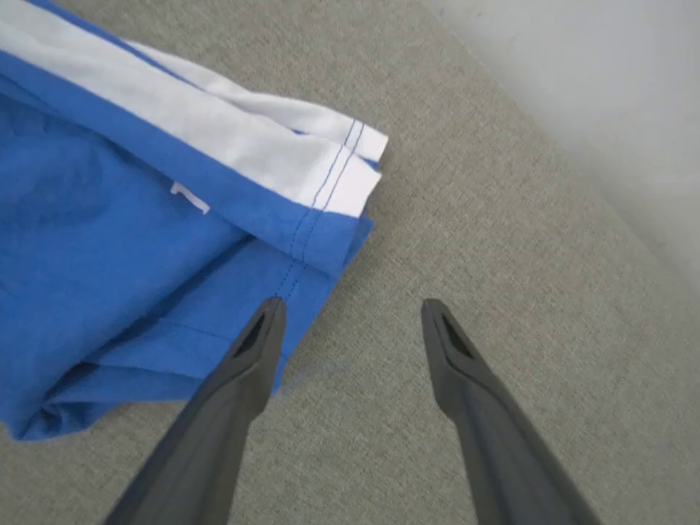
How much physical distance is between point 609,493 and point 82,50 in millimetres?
336

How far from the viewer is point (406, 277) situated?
0.180 meters

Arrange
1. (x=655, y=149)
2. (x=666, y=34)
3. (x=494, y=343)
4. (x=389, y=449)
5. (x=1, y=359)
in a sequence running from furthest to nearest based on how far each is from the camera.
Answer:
(x=655, y=149)
(x=666, y=34)
(x=494, y=343)
(x=389, y=449)
(x=1, y=359)

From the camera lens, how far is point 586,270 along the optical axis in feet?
0.708

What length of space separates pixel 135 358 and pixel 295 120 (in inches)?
4.73

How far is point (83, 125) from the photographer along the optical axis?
0.449ft

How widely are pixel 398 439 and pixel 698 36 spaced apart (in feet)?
0.961

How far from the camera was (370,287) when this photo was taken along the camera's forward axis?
17.4 cm

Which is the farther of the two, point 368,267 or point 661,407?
point 661,407

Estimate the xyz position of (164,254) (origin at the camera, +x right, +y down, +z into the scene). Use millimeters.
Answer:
(-71, -3, 137)

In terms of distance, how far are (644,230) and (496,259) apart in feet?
0.872

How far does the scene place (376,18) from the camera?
200 mm

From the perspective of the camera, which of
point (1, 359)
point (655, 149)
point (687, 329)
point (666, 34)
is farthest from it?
point (655, 149)

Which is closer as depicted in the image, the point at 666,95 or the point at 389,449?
the point at 389,449

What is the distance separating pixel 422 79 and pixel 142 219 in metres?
0.161

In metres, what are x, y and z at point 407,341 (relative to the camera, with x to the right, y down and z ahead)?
(0.028, 0.039, 0.175)

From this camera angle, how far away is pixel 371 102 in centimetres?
18.8

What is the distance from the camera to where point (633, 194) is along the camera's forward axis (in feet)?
1.082

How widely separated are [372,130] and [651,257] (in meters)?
0.213

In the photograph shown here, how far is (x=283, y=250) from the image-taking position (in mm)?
140

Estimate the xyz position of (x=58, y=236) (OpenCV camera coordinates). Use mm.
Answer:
(-110, -10, 134)

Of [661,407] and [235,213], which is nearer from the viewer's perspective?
[235,213]

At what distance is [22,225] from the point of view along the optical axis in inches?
5.13
